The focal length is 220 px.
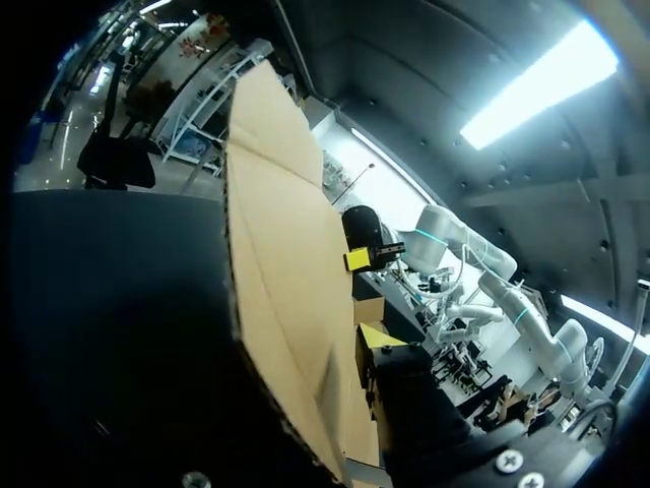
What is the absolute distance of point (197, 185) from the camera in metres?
2.230

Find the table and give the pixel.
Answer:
(103, 305)

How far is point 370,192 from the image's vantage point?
15.415ft

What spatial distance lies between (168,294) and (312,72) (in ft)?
15.034

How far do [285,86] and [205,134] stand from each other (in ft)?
5.091

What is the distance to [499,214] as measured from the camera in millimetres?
3541

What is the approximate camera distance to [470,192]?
3.738m

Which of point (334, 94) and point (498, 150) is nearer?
point (498, 150)

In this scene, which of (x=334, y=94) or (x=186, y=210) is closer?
(x=186, y=210)

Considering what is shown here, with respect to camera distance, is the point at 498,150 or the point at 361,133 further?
the point at 361,133

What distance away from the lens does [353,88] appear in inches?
144.24

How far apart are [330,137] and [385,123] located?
1.359 metres

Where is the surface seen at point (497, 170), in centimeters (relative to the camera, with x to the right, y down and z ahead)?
(268.0, -133.8, 258.1)

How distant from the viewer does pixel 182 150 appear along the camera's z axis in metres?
2.042

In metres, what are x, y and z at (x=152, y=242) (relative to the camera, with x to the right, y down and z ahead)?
(-0.264, -0.013, 0.228)

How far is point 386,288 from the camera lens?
152.0 centimetres

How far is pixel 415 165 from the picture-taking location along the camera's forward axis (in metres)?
4.210

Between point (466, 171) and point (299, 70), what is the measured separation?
3.880m
